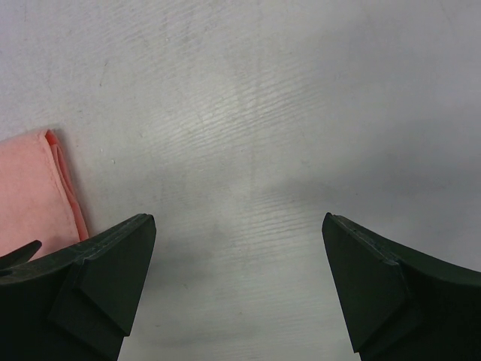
**Question:** Depth of the salmon-pink towel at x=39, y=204 from the viewer?
**Answer:** 29.1 centimetres

**Question:** Which direction and how far sideways to align the fingertips with the salmon-pink towel?
**Answer:** 19.5 centimetres to the left

